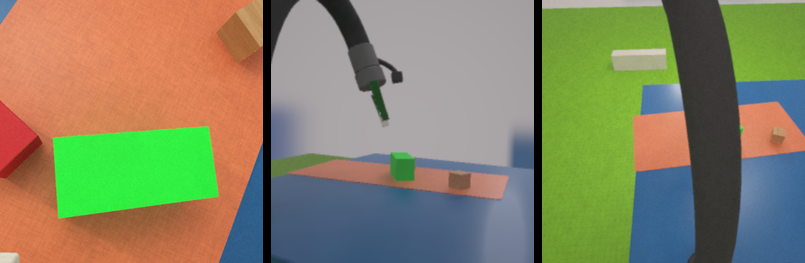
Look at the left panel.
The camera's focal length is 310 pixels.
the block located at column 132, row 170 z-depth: 19 centimeters
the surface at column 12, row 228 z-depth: 22 centimeters
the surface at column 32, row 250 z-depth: 22 centimeters
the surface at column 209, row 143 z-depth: 20 centimeters
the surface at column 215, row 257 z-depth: 24 centimeters
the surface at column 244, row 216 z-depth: 26 centimeters
